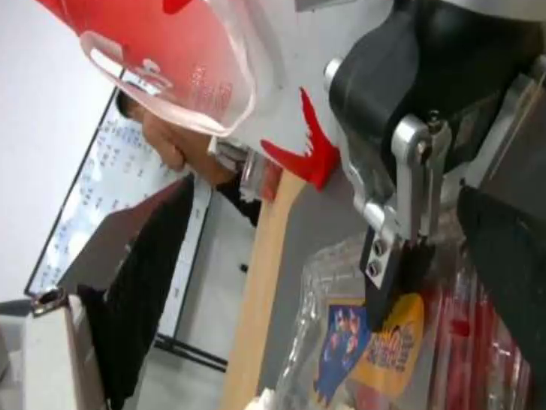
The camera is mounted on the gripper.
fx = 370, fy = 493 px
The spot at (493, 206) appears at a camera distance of 103 millimeters.
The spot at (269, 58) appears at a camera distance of 283 millimeters.
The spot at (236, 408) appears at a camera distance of 532 millimeters.
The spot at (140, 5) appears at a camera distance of 254 millimeters.
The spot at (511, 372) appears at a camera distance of 133 millimeters.
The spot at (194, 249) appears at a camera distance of 3016 millimeters.
